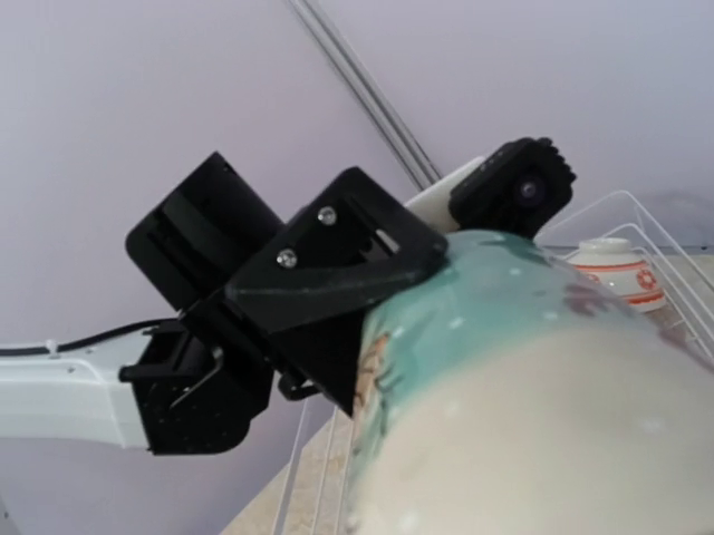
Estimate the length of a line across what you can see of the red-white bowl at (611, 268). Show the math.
Actual span ~ 9.3 cm
Edge pixels: (582, 241), (665, 296)
Span in the image = sqrt((665 - 582)**2 + (296 - 241)**2) = 100 px
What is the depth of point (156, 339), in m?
0.334
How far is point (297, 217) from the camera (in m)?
0.198
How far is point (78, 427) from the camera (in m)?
0.313
